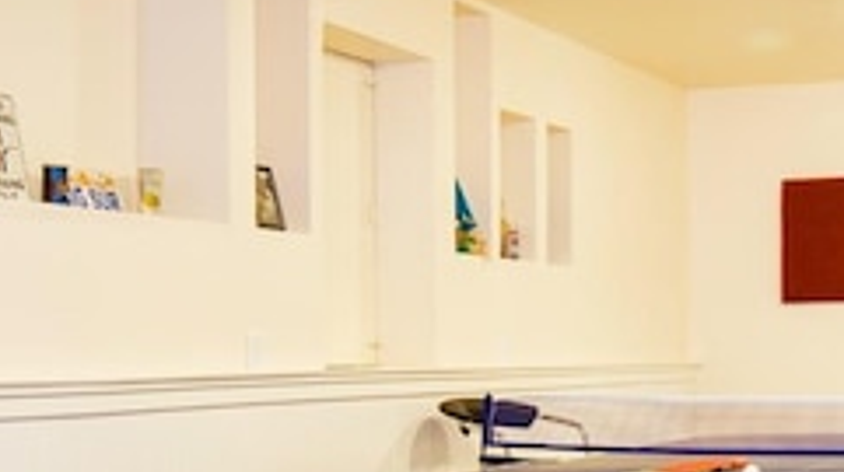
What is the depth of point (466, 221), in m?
6.91
